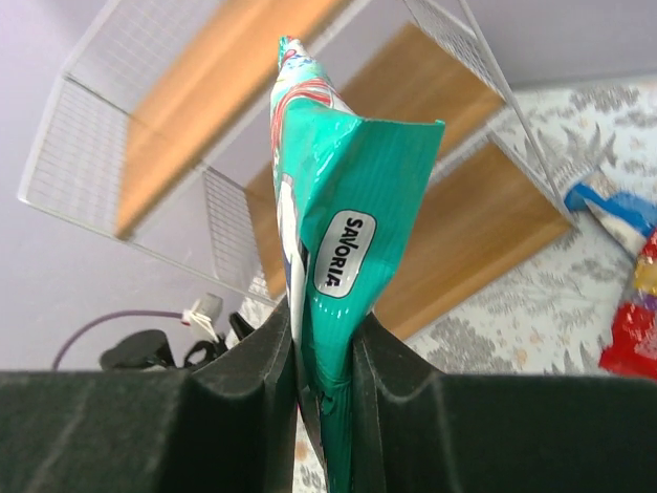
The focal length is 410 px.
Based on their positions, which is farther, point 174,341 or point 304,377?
point 174,341

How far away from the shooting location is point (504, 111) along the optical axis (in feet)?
1.12

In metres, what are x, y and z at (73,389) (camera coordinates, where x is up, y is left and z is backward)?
(-0.012, 0.021, -0.033)

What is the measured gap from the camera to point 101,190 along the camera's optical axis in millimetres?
342

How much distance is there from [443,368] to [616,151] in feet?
1.15

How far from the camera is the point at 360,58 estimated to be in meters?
0.75

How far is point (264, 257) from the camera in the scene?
1.538 ft

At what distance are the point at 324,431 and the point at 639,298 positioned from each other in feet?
1.35

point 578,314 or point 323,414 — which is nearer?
point 323,414

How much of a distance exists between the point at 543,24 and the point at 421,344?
0.46 meters

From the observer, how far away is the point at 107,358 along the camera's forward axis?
43.3 cm

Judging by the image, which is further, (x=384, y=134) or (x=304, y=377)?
(x=304, y=377)

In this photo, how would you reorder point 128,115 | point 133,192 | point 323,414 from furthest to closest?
point 128,115 → point 133,192 → point 323,414

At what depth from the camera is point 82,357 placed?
0.70 metres

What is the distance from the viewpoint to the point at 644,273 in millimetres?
395

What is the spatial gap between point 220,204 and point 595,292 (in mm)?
447

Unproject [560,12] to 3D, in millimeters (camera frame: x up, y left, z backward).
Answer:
(295, -291, -514)

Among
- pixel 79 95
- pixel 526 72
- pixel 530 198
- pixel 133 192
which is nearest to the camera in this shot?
pixel 133 192

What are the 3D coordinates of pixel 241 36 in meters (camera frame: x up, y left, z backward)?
(0.163, 0.068, -0.319)

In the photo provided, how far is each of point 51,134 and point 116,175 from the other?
5.8 cm

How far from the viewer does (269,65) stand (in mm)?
264

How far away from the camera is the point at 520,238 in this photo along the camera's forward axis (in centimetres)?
53.1

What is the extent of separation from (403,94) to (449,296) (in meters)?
0.28
